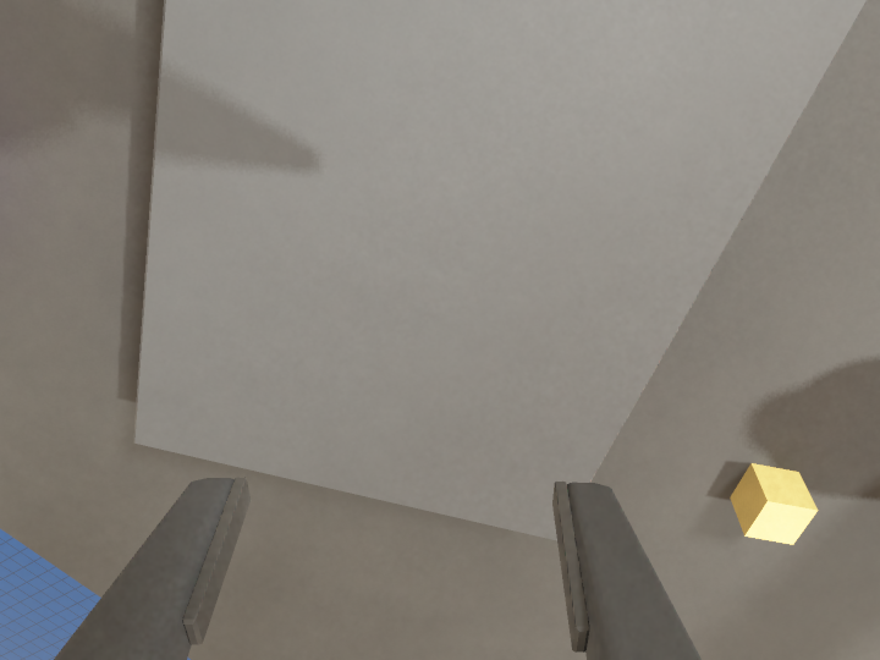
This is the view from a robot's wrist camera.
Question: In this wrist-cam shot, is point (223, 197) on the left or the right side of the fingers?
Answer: left

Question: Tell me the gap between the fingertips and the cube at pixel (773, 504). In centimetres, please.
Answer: around 20.6 centimeters

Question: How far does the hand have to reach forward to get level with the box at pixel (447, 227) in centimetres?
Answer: around 10.7 centimeters

